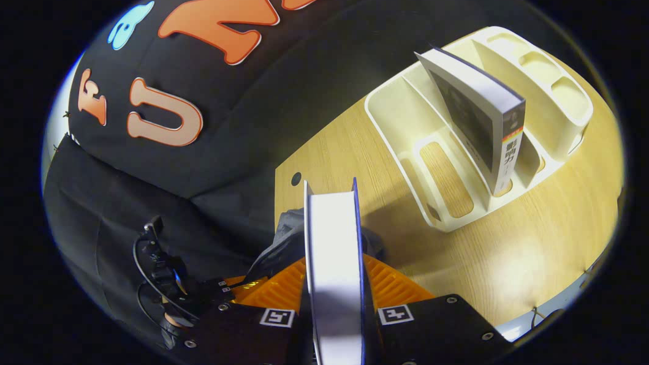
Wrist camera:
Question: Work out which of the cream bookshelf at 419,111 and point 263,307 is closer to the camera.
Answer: point 263,307

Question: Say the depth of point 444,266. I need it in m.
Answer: about 0.268 meters

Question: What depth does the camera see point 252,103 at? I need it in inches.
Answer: about 20.8 inches

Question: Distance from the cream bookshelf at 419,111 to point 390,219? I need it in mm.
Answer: about 257 millimeters

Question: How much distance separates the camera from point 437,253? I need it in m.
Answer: about 0.290 meters

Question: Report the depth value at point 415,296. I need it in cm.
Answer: about 7.7 centimeters

